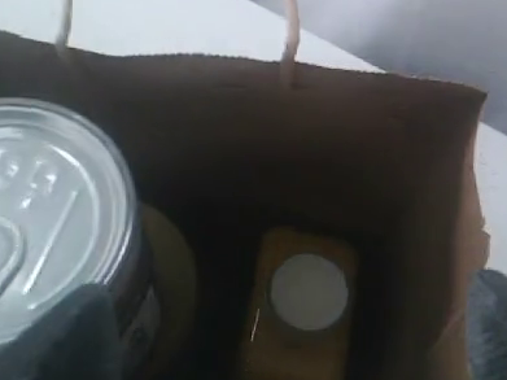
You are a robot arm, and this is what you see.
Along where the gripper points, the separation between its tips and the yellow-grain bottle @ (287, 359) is 14.5 cm.
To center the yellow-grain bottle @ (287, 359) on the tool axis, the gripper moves 0.4 cm right and 11.8 cm down.
